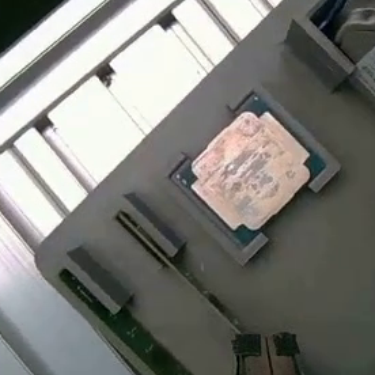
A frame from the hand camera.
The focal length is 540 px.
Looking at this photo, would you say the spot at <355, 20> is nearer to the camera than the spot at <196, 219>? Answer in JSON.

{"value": true}

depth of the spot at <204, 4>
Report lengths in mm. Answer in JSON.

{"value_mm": 263}

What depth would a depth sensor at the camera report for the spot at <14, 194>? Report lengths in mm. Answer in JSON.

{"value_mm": 273}

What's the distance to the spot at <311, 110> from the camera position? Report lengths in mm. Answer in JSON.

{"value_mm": 250}

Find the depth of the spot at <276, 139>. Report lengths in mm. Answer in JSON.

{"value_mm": 239}

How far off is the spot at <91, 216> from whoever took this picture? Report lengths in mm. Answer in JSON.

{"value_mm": 263}

